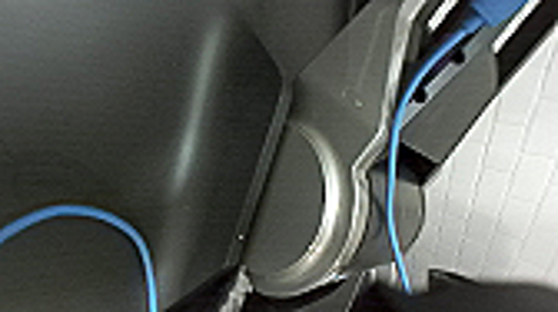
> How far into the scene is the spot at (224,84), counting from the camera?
About 19.4 centimeters
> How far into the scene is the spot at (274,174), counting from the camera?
About 19.4 centimeters
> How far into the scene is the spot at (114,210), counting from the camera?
About 16.3 centimeters
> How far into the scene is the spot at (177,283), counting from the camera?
About 19.4 centimeters
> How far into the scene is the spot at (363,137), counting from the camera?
About 17.0 centimeters
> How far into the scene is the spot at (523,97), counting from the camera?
About 74.7 centimeters
